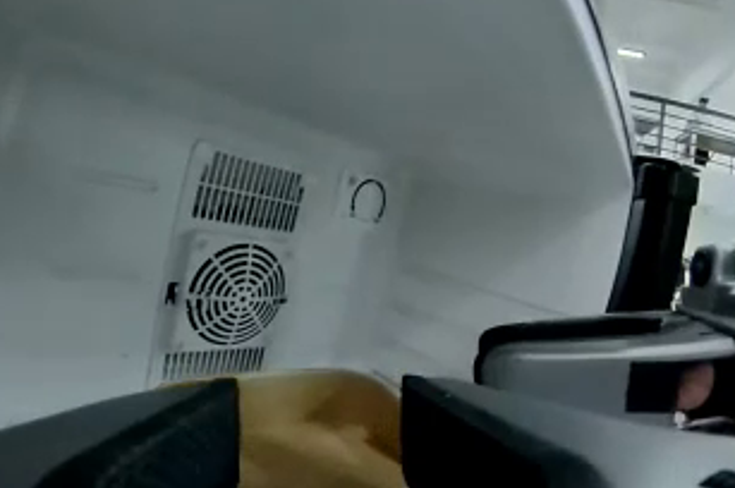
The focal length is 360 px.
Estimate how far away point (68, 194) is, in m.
0.184
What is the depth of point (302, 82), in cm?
17.9
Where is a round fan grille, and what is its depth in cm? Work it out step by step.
Pixel: (233, 300)
Edge pixels: (196, 333), (274, 255)
Apparent span = √((274 − 196)² + (333 − 255)²) = 110 px
Real span ≈ 8.1 cm
Depth = focal length × real span / apparent span = 360 × 8.1 / 110 = 26.5 cm
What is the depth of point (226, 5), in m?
0.111
